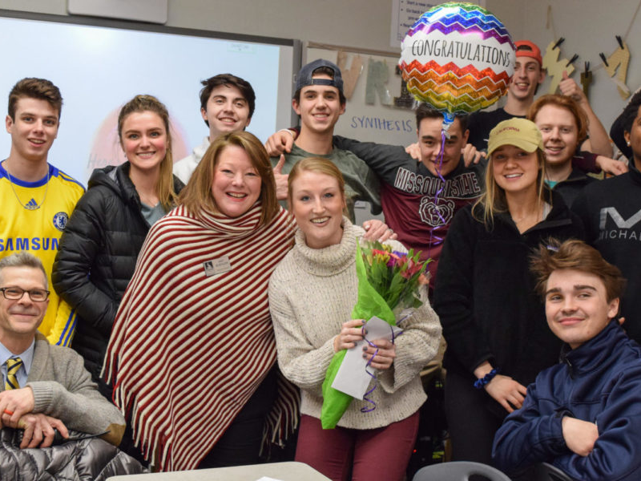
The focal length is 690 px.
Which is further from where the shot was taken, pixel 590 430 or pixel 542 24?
pixel 542 24

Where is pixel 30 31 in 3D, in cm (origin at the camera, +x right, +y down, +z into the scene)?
(-147, -106, 345)

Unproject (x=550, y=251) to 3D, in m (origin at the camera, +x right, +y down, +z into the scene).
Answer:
(0.71, 0.03, 2.13)

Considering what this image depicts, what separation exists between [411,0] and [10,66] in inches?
93.0

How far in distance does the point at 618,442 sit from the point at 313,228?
1039 millimetres

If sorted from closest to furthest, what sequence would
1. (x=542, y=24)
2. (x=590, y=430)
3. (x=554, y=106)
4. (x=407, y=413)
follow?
(x=590, y=430) < (x=407, y=413) < (x=554, y=106) < (x=542, y=24)

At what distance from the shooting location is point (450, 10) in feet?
7.45

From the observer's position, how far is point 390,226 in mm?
2886

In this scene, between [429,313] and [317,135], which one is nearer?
[429,313]

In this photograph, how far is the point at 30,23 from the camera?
3.45m

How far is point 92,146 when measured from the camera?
11.9 feet

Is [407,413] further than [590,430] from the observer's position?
Yes

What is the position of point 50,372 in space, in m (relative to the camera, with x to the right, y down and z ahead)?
(-0.85, 0.41, 2.13)

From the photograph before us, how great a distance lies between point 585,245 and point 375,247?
0.63 metres

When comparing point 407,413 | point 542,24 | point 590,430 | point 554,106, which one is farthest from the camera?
point 542,24

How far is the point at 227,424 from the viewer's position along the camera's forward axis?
7.46 feet

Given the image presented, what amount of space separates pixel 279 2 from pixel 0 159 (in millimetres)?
1774

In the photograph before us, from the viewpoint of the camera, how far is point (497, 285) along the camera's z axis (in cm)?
224

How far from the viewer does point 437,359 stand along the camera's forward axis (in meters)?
2.83

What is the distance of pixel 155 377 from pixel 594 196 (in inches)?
63.8

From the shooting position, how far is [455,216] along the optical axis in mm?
2378

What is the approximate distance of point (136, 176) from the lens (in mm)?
2565

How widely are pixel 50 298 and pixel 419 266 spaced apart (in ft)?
4.42
